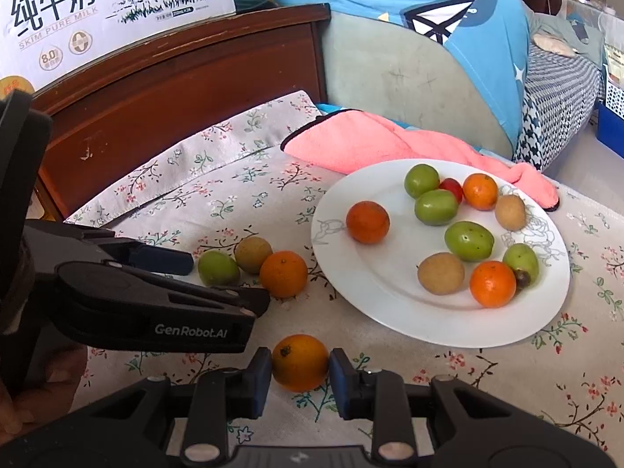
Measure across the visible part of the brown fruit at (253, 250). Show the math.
Physical size ≈ 2.7 cm
Opposite edges: (241, 269), (262, 237)
Apparent size = sqrt((262 - 241)^2 + (269 - 237)^2) = 38 px
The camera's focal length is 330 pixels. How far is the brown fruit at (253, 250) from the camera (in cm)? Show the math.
Depth = focal length * physical size / apparent size = 330 * 2.7 / 38 = 23.4 cm
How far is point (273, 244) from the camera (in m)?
0.259
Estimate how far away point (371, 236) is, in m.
0.225
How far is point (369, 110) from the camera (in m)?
0.460
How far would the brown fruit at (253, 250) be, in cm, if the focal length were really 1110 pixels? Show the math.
Depth = focal length * physical size / apparent size = 1110 * 2.7 / 38 = 78.9 cm
